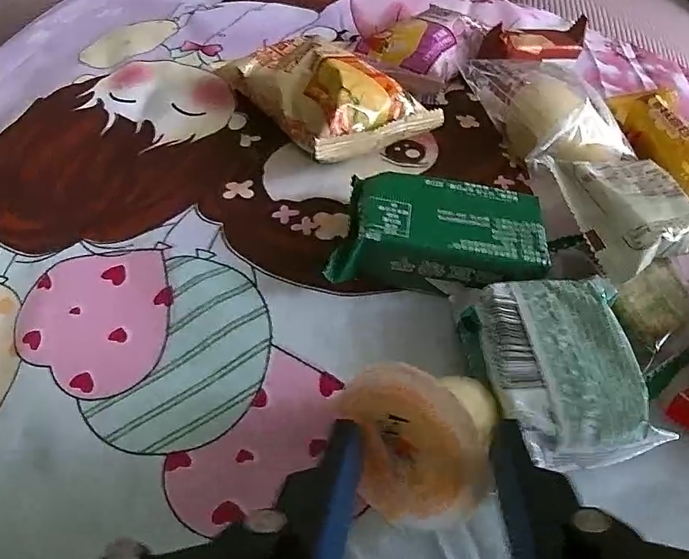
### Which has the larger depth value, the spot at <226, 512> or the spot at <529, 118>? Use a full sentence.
Ranking the spot at <226, 512> and the spot at <529, 118> by depth, the farther comes out as the spot at <529, 118>.

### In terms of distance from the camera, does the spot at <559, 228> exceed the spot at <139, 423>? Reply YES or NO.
YES

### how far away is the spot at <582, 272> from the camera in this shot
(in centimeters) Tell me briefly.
The spot at <582, 272> is at a depth of 17.5 centimetres.

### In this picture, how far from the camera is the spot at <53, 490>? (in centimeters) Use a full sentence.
The range from the camera to the spot at <53, 490> is 11.4 centimetres.

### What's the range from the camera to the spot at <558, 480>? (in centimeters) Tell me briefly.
The depth at the spot at <558, 480> is 8.2 centimetres.

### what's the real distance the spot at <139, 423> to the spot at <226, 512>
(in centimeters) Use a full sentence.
The distance from the spot at <139, 423> to the spot at <226, 512> is 3.8 centimetres.

